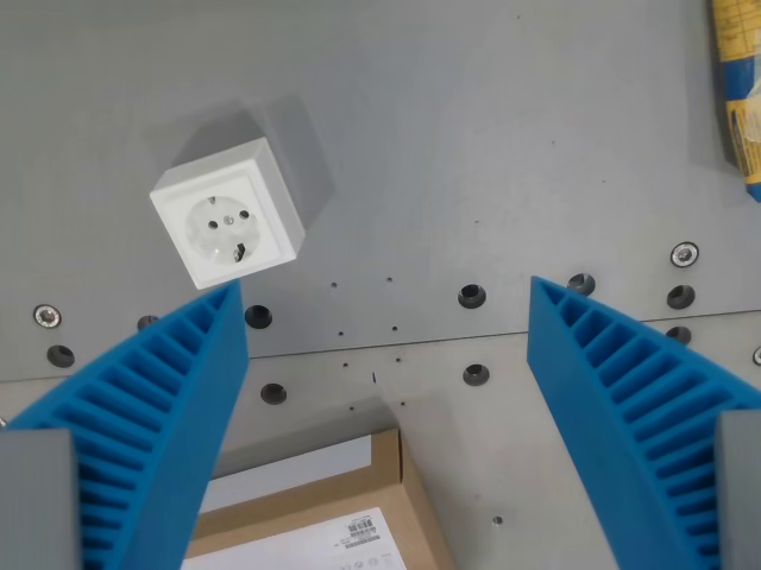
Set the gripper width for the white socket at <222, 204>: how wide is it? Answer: approximately 7.1 centimetres
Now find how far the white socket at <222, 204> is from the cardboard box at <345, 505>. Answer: approximately 20.4 centimetres
